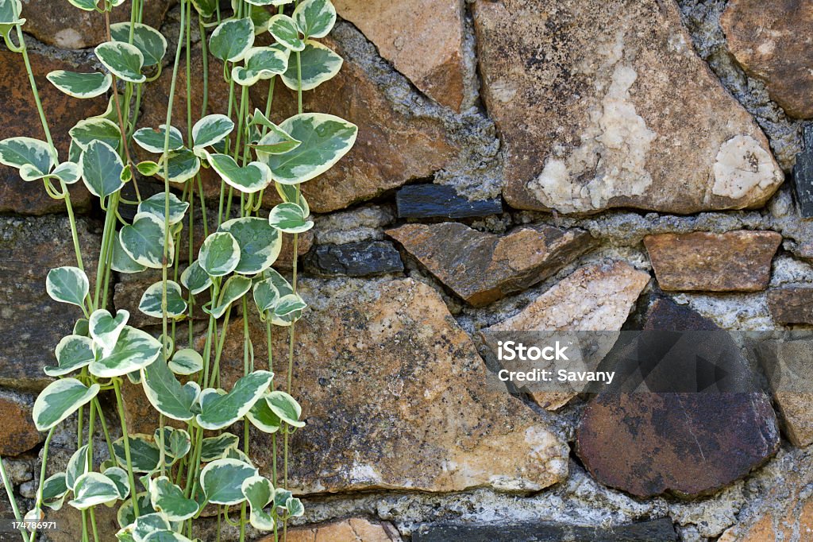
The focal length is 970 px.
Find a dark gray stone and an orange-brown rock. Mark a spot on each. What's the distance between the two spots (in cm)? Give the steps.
Dark gray stone: at (549, 533), depth ≈ 65.7 cm
Orange-brown rock: at (490, 257), depth ≈ 67.3 cm
Offset in the image plane ≈ 19.2 cm
Depth offset = 67.3 − 65.7 = 1.6 cm
Distance = √(offset in the image plane² + depth offset²) = √(19.2² + 1.6²) = 19.3 cm
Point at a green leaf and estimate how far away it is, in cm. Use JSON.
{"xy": [312, 147], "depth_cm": 63.3}
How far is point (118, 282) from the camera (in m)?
0.67
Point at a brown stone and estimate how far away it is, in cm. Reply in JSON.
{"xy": [397, 396], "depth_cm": 67.1}
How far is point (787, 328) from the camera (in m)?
0.66
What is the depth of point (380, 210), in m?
0.69
